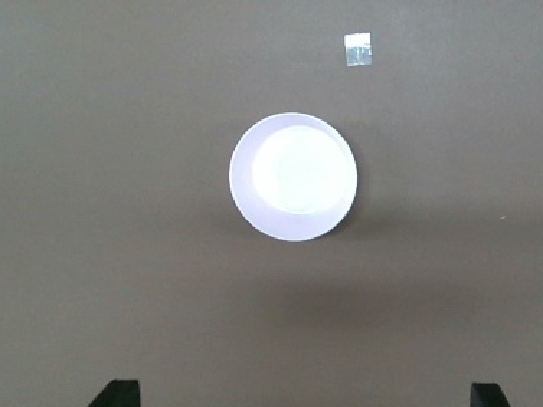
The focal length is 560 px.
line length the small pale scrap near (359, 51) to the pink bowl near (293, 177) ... 0.140 m
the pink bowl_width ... 0.126 m
